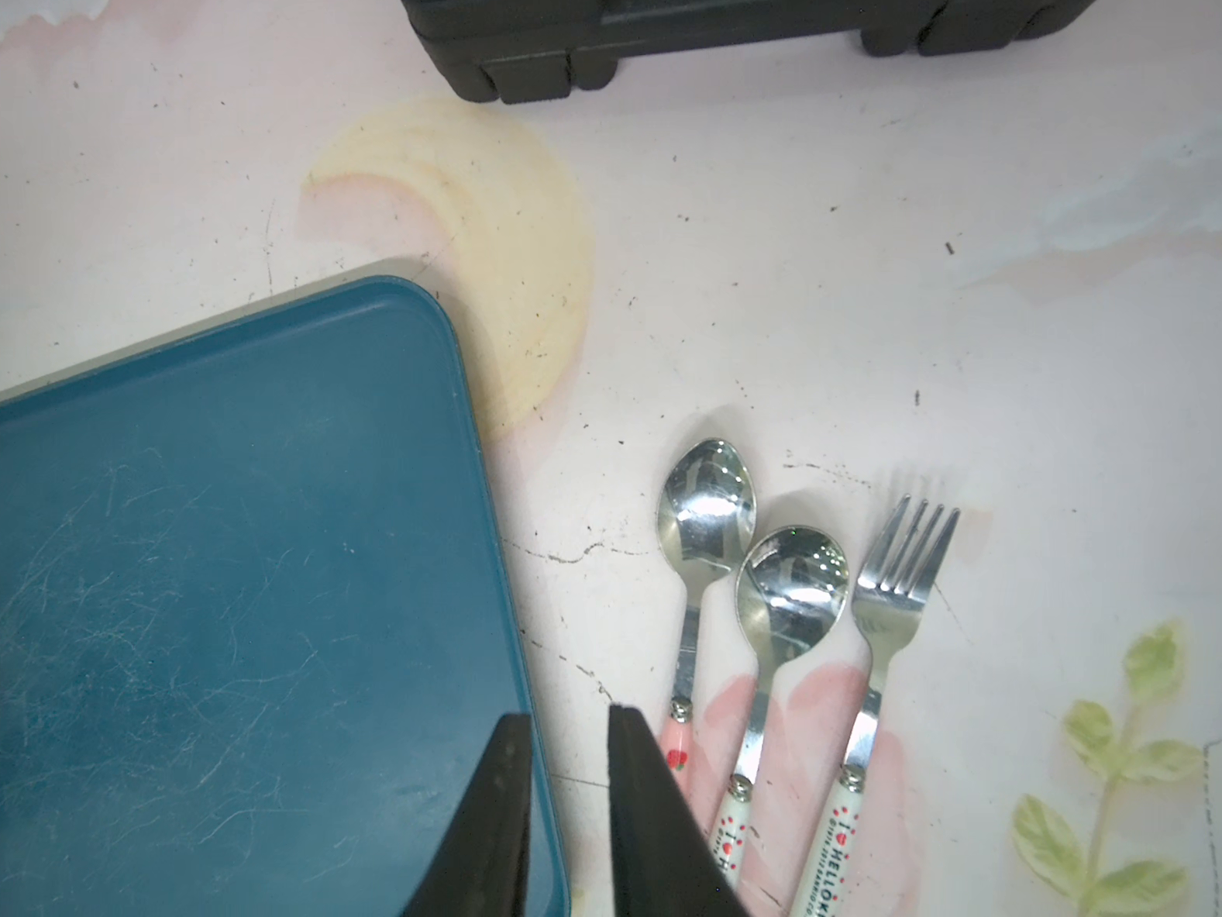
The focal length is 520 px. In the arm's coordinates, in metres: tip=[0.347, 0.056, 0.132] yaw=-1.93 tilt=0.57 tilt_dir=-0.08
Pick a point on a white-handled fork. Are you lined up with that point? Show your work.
White-handled fork: at (901, 581)
Where the gripper would land: (617, 604)
Offset right in the image ≈ 0.104 m
Offset up in the image ≈ 0.012 m
Image right, in the arm's axes = (cos(yaw), sin(yaw)) = (cos(-1.93), sin(-1.93)) = (-0.352, -0.936)
Image up, in the arm's axes = (-sin(yaw), cos(yaw)) = (0.936, -0.352)
Move = offset right × image right + offset up × image up = 0.104 × (-0.352, -0.936) + 0.012 × (0.936, -0.352) = (-0.025, -0.102) m
Goal = tip + move = (0.347, 0.056) + (-0.025, -0.102) = (0.322, -0.046) m
Length of the move = √((-0.025)² + (-0.102)²) = 0.105 m
Lined up (within 0.02 m)? 0.105 ≥ 0.02, so no
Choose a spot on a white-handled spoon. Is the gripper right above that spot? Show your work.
White-handled spoon: at (792, 598)
Where the gripper would land: (617, 604)
Offset right in the image ≈ 0.061 m
Offset up in the image ≈ 0.009 m
Image right, in the arm's axes = (cos(yaw), sin(yaw)) = (cos(-1.93), sin(-1.93)) = (-0.352, -0.936)
Image up, in the arm's axes = (-sin(yaw), cos(yaw)) = (0.936, -0.352)
Move = offset right × image right + offset up × image up = 0.061 × (-0.352, -0.936) + 0.009 × (0.936, -0.352) = (-0.013, -0.060) m
Goal = tip + move = (0.347, 0.056) + (-0.013, -0.060) = (0.334, -0.004) m
Length of the move = √((-0.013)² + (-0.060)²) = 0.061 m
Lined up (within 0.02 m)? 0.061 ≥ 0.02, so no
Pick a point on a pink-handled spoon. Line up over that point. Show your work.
Pink-handled spoon: at (707, 510)
Where the gripper would land: (617, 604)
Offset right in the image ≈ 0.033 m
Offset up in the image ≈ 0.036 m
Image right, in the arm's axes = (cos(yaw), sin(yaw)) = (cos(-1.93), sin(-1.93)) = (-0.352, -0.936)
Image up, in the arm's axes = (-sin(yaw), cos(yaw)) = (0.936, -0.352)
Move = offset right × image right + offset up × image up = 0.033 × (-0.352, -0.936) + 0.036 × (0.936, -0.352) = (0.022, -0.044) m
Goal = tip + move = (0.347, 0.056) + (0.022, -0.044) = (0.369, 0.012) m
Length of the move = √(0.022² + (-0.044)²) = 0.049 m
Lined up already (within 0.02 m)? 0.049 ≥ 0.02, so no
